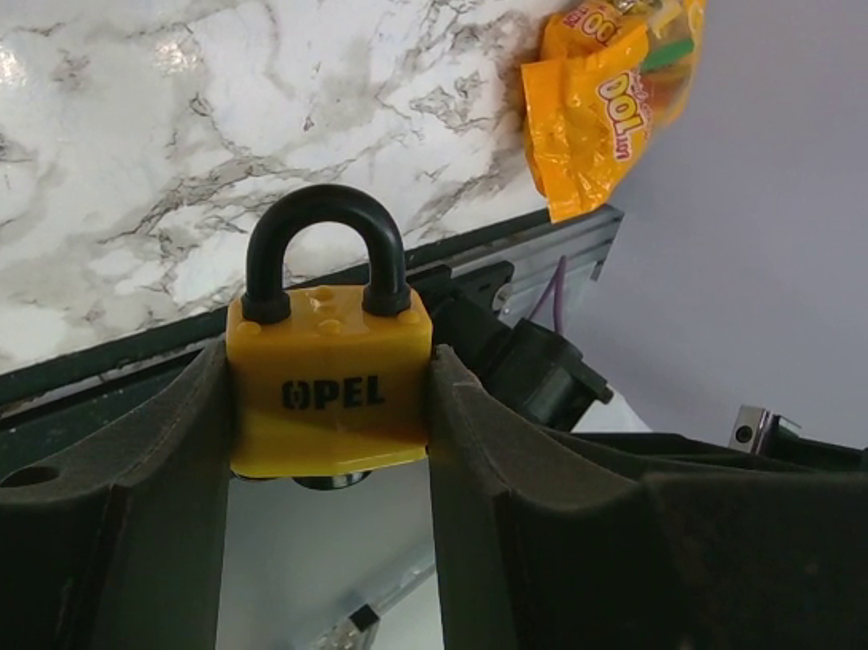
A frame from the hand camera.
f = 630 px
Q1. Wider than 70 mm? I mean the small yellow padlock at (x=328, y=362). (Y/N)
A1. N

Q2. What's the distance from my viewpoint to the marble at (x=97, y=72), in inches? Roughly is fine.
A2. 10 in.

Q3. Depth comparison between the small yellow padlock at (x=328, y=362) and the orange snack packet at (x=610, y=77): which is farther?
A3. Probably the orange snack packet.

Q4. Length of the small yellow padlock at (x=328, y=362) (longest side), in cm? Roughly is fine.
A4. My estimate is 6 cm.

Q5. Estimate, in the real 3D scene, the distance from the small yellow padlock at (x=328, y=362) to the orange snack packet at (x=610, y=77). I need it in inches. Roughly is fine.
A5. I get 15 in.

